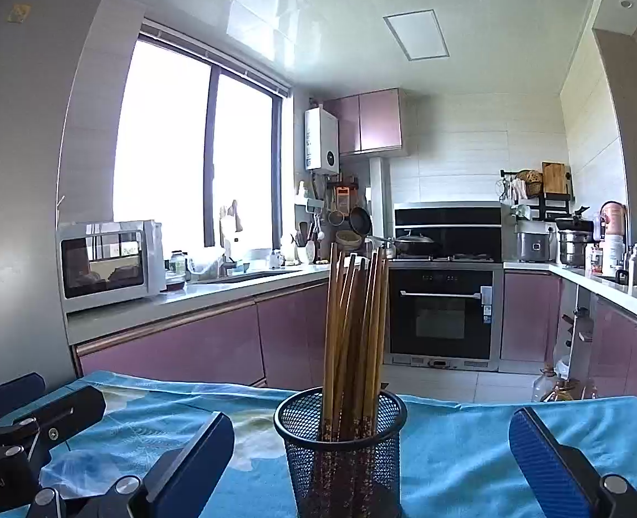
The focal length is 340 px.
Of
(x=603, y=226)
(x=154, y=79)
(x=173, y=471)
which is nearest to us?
(x=173, y=471)

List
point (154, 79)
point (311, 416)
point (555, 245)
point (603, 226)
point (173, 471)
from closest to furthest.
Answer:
point (173, 471) < point (311, 416) < point (603, 226) < point (154, 79) < point (555, 245)

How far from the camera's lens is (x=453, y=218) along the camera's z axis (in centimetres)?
267.1

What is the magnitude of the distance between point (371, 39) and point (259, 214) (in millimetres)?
1511

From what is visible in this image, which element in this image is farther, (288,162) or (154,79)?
(288,162)

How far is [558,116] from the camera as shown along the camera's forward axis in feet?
7.41

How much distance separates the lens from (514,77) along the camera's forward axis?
2158 millimetres

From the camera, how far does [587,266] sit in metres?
1.48

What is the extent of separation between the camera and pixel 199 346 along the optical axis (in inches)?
40.10

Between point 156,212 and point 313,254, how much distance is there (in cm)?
129.0

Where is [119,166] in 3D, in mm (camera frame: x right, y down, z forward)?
(-977, -489, 1422)

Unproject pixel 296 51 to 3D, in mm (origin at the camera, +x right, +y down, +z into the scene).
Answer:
(-213, -1507, 2129)

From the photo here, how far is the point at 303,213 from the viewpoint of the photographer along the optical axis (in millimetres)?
2683

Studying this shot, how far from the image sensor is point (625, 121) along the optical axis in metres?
1.11

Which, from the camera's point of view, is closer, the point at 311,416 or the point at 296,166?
the point at 311,416

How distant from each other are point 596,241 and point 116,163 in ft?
8.38

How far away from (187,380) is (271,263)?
4.613ft

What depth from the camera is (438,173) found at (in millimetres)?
2836

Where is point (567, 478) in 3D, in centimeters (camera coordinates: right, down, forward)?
(6.3, 5.4, 5.5)

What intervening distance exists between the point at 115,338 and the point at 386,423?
79.2 centimetres

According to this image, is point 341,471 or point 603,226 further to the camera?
point 603,226

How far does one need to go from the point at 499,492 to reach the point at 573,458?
0.699 feet

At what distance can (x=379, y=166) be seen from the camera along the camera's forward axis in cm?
302.9
